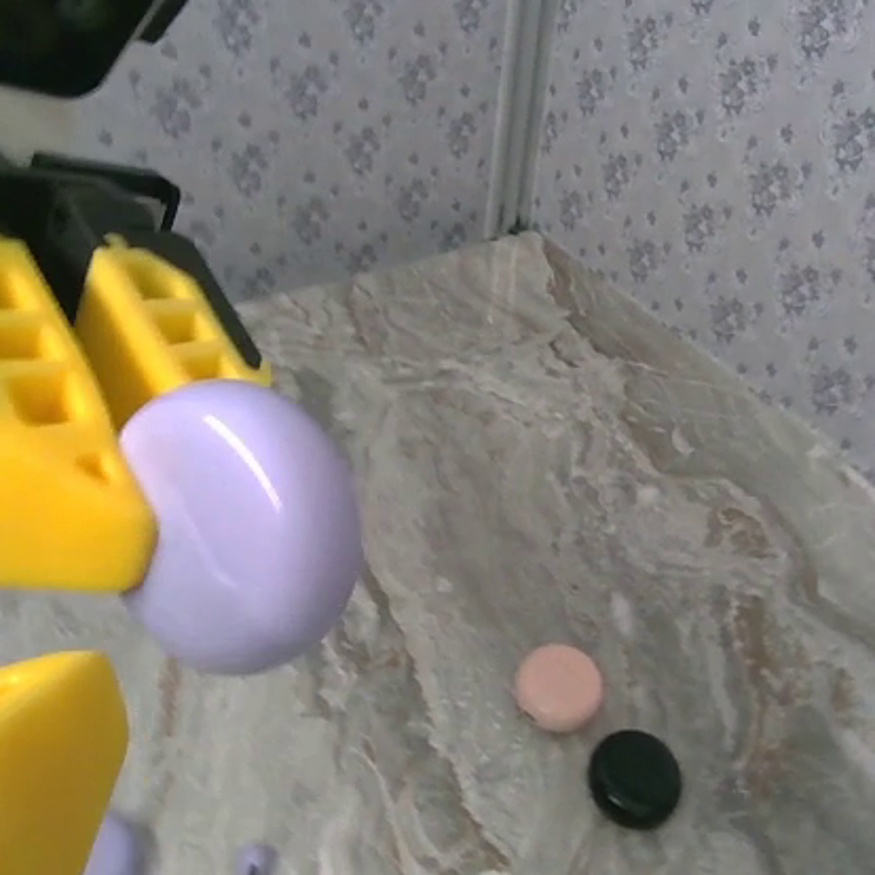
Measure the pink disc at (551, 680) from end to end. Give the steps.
True size ≈ 4.7 cm
Edge pixels: (528, 657), (589, 718)
Size in pixels = √((589 − 528)² + (718 − 657)²) = 86 px
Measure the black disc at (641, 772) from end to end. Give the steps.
True size ≈ 4.7 cm
Edge pixels: (602, 812), (667, 747)
Size in pixels = √((667 − 602)² + (812 − 747)²) = 92 px
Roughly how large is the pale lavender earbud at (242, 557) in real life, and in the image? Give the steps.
True size ≈ 4.7 cm
Edge pixels: (240, 380), (244, 672)
Size in pixels = √((244 − 240)² + (672 − 380)²) = 292 px
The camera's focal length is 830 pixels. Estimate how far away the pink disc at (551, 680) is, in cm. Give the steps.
Depth = focal length × true size / size in pixels = 830 × 4.7 / 86 = 45.4 cm
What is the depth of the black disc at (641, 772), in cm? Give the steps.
Depth = focal length × true size / size in pixels = 830 × 4.7 / 92 = 42.4 cm
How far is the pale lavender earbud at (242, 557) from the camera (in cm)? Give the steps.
Depth = focal length × true size / size in pixels = 830 × 4.7 / 292 = 13.4 cm
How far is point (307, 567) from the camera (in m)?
0.13
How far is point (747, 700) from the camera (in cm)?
48.2
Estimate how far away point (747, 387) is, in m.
0.76
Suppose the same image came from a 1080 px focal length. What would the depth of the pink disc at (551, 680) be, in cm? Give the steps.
Depth = focal length × true size / size in pixels = 1080 × 4.7 / 86 = 59.0 cm
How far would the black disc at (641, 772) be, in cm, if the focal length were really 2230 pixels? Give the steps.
Depth = focal length × true size / size in pixels = 2230 × 4.7 / 92 = 113.9 cm
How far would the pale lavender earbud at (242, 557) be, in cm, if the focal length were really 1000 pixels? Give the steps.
Depth = focal length × true size / size in pixels = 1000 × 4.7 / 292 = 16.1 cm
